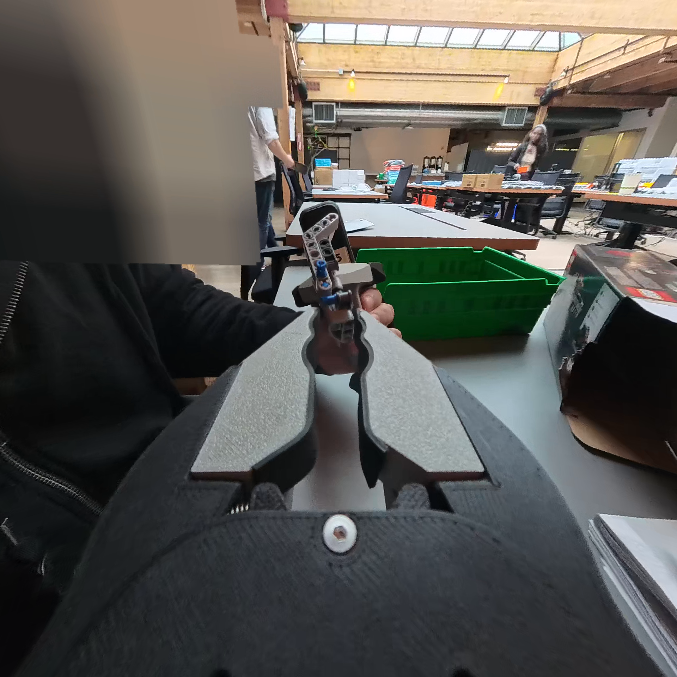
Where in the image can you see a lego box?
(615, 329)

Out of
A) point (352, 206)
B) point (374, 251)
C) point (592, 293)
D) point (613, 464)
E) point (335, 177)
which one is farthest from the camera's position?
point (335, 177)

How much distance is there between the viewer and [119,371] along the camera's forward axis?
25.5 cm

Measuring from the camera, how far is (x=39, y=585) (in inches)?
6.52

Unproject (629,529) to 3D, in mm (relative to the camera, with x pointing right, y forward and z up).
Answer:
(207, 203, -136)

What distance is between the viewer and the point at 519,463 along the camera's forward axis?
6.6 centimetres

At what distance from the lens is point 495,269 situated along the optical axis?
0.57 metres

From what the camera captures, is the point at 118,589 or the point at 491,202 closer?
the point at 118,589

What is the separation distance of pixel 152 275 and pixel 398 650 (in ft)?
1.28

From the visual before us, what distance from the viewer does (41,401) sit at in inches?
7.78

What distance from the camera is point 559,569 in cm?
4.9

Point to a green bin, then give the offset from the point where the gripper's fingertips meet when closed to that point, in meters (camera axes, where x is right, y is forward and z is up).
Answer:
(458, 293), offset (0.177, 0.265, 0.053)

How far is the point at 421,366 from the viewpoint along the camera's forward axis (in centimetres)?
9.6

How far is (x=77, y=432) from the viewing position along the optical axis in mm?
218

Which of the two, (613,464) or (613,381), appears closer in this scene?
(613,464)

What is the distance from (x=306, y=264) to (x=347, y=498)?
729 mm

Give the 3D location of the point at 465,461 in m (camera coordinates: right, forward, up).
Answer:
(0.030, 0.066, -0.029)

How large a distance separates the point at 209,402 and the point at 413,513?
0.196 feet

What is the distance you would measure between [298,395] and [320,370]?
0.24 meters
